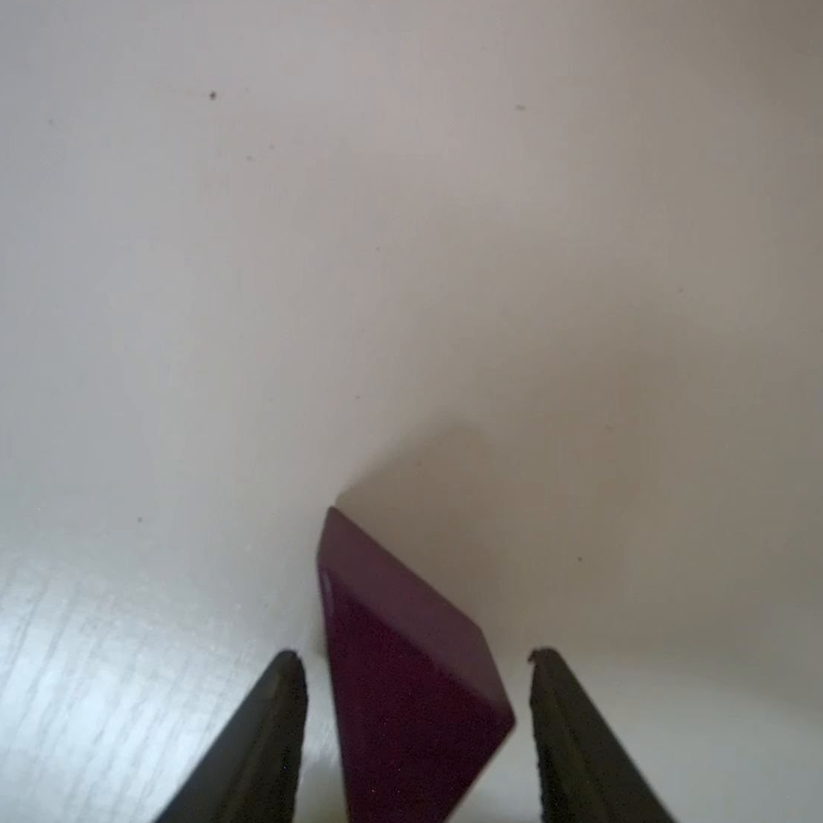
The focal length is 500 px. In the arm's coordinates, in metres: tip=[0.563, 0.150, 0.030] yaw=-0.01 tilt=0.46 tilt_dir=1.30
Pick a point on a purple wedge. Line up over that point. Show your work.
Purple wedge: pixel (404, 694)
Going straight down, the gripper lands at: (412, 684)
Gap right in the picture ≈ -0.004 m
Gap up in the picture ≈ 0.010 m
Picture right, in the arm's axes = (cos(yaw), sin(yaw)) = (cos(-0.01), sin(-0.01)) = (1.000, -0.010)
Picture up, in the arm's axes = (-sin(yaw), cos(yaw)) = (0.010, 1.000)
Move = gap right × picture right + gap up × picture up = -0.004 × (1.000, -0.010) + 0.010 × (0.010, 1.000) = (-0.004, 0.010) m
Target = tip + move = (0.563, 0.150) + (-0.004, 0.010) = (0.559, 0.160) m
Distance to move = √((-0.004)² + 0.010²) = 0.011 m
Lined up already (within 0.02 m)? 0.011 < 0.02, so yes
